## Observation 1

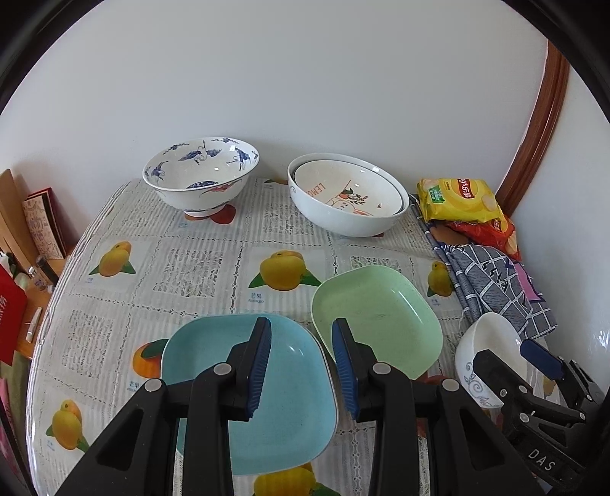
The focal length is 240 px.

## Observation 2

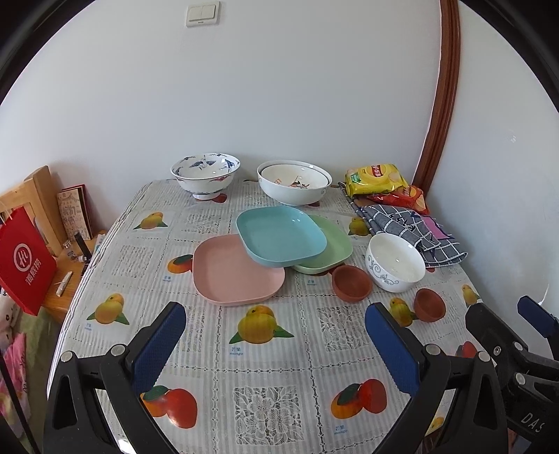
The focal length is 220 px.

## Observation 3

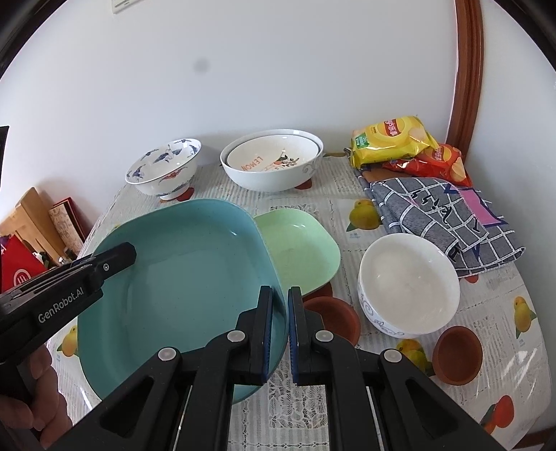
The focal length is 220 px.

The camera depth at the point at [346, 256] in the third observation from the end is 12.5 inches.
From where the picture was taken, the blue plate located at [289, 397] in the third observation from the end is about 7.5 inches away.
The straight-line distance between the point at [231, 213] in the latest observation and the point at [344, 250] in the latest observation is 7.8 inches.
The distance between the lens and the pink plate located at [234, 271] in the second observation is 13.9 inches.
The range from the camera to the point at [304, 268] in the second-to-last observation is 13.6 inches.
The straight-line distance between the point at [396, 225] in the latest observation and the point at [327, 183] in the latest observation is 6.7 inches.
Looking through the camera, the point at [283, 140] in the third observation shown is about 18.6 inches away.
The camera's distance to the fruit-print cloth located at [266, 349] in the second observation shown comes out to 10.3 inches.
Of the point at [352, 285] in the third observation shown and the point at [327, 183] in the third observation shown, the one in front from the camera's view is the point at [352, 285] in the third observation shown.
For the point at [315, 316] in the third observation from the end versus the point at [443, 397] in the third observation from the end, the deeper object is the point at [315, 316] in the third observation from the end.
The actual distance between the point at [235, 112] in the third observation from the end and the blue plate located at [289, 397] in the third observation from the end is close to 17.2 inches.
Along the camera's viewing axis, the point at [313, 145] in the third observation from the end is 16.0 inches out.
